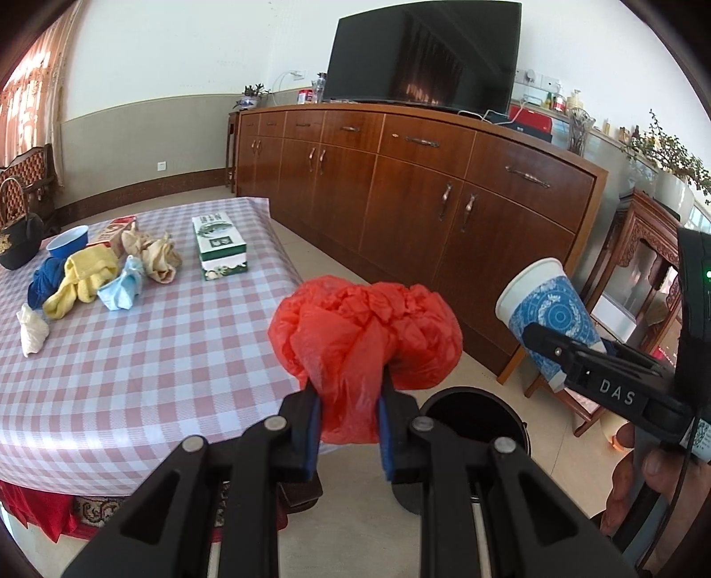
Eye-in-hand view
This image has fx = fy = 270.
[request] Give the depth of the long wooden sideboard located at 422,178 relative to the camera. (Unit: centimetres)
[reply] 84.3
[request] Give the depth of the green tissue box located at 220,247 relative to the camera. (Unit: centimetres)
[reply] 27.0
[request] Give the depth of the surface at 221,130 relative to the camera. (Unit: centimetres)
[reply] 204.1
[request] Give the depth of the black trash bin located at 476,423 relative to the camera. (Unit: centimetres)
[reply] 51.1
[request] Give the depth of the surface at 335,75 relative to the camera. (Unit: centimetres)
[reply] 124.9
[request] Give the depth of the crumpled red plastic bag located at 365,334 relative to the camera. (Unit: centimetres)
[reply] 10.6
